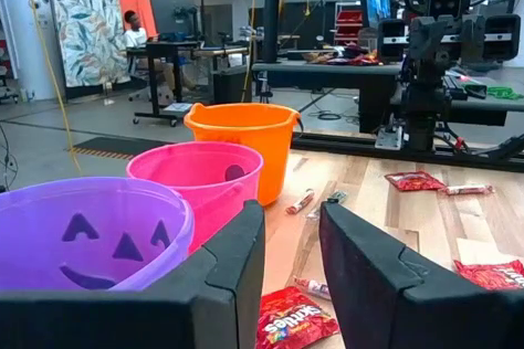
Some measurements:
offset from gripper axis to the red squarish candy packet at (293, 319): Right by 1.8 cm, then down by 18.4 cm.
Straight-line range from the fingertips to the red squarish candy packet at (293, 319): 23.4 cm.
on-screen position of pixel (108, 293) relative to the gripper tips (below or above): Below.
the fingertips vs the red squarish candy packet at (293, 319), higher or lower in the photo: Higher.
